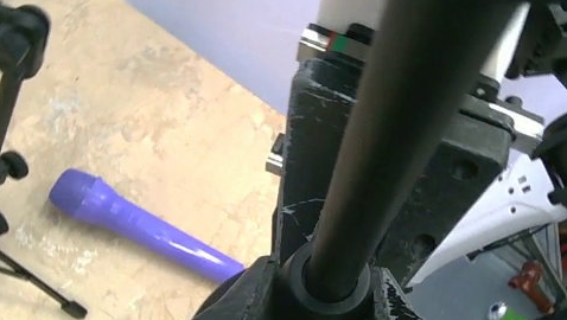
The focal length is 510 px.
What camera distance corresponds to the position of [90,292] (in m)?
0.525

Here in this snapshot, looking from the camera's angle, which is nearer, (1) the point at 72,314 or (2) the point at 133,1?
(1) the point at 72,314

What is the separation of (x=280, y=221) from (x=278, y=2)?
618 millimetres

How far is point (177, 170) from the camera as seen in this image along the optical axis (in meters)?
0.660

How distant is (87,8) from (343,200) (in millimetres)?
730

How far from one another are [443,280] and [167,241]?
0.465 m

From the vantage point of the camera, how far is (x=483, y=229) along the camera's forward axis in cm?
47.5

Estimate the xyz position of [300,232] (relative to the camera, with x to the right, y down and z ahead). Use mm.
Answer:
(6, 24, 170)

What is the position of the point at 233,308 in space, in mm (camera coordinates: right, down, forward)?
(-9, 29, 100)

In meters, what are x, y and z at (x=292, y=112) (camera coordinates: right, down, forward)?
(0.003, -0.014, 0.153)

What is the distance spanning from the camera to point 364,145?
6.7 centimetres

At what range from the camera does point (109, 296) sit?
1.745 ft

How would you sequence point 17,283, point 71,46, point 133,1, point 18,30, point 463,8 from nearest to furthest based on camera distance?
point 463,8
point 18,30
point 17,283
point 71,46
point 133,1

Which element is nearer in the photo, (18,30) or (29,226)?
(18,30)

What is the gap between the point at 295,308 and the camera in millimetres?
102

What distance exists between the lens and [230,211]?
0.667 metres

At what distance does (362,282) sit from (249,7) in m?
0.696

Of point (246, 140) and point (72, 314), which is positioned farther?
point (246, 140)

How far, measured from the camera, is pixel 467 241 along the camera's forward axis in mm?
487

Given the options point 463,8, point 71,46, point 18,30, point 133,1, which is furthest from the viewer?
point 133,1

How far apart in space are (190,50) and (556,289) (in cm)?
81.5

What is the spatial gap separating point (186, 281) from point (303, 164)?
1.498 ft

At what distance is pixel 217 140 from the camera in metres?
0.722
